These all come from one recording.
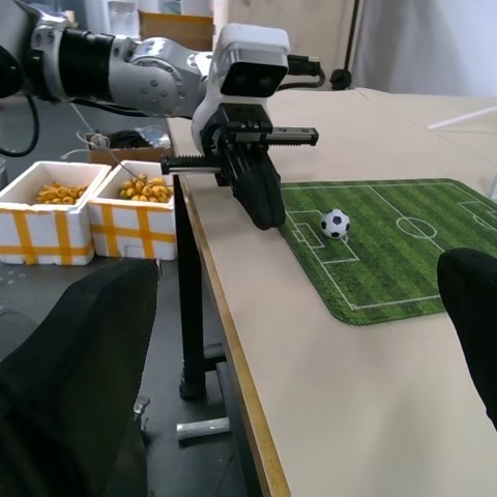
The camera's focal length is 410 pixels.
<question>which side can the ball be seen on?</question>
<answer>right</answer>
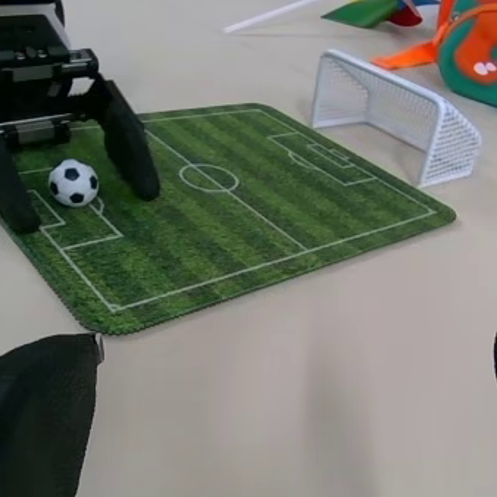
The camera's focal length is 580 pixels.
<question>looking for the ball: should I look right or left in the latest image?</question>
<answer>left</answer>
